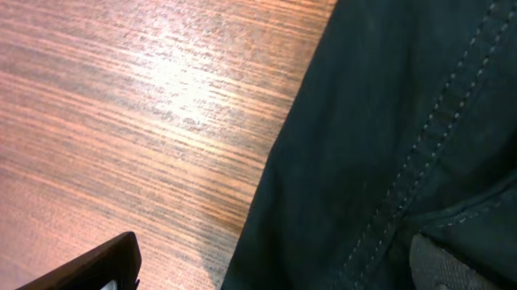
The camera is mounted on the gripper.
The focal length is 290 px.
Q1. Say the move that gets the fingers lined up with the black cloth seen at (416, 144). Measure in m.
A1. 0.046m to the right, 0.030m up

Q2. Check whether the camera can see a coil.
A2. no

